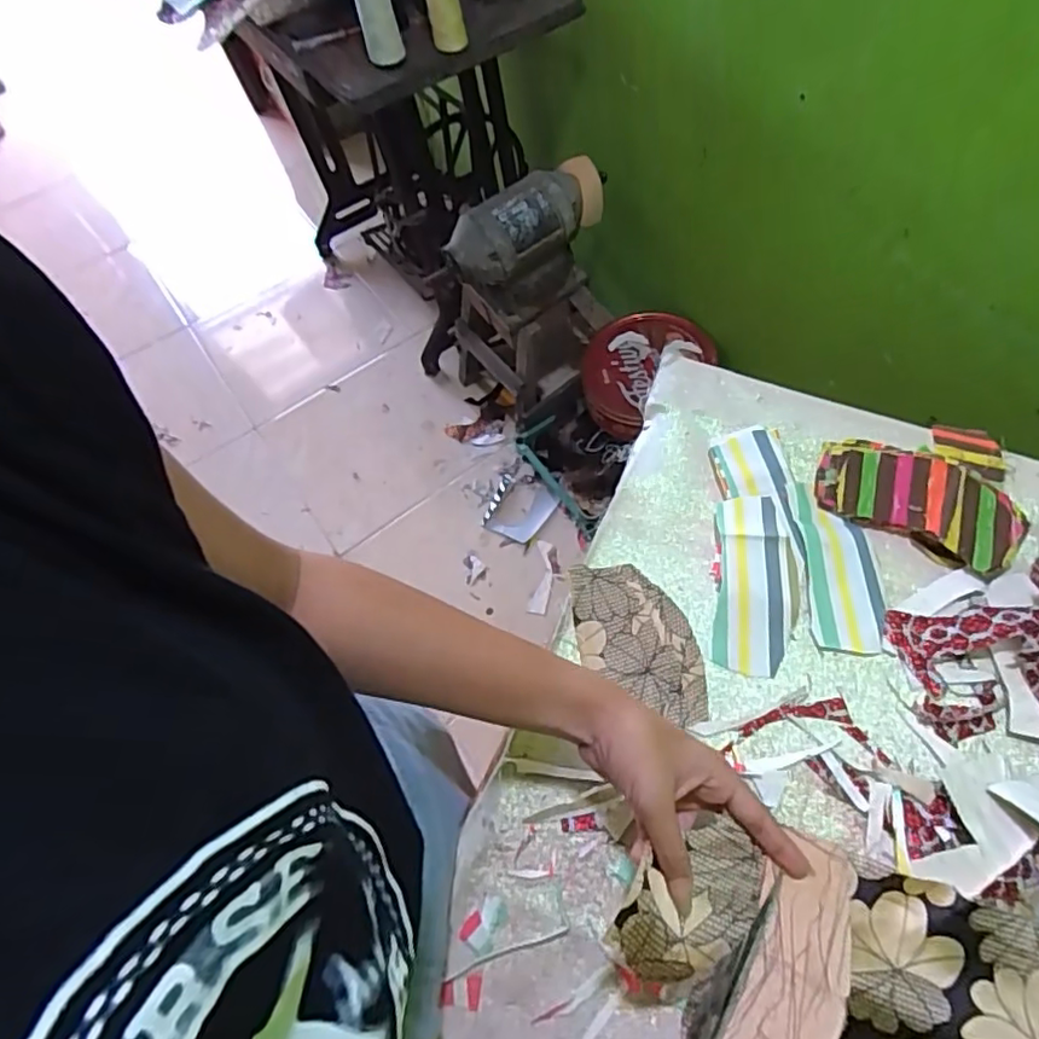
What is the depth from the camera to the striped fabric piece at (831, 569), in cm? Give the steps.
Opposite edges: (805, 486), (833, 652)
Real size across the line of sight ≈ 12.7 cm
Apparent size = √((833 − 805)² + (652 − 486)²) = 168 px
Focal length ≈ 680 px
Distance = focal length × real size ÷ apparent size = 680 × 12.7 ÷ 168 = 51.4 cm
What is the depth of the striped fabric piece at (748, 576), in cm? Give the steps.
Opposite edges: (757, 496), (751, 677)
Real size across the line of sight ≈ 13.5 cm
Apparent size = √((757 − 751)² + (677 − 496)²) = 181 px
Distance = focal length × real size ÷ apparent size = 680 × 13.5 ÷ 181 = 50.7 cm
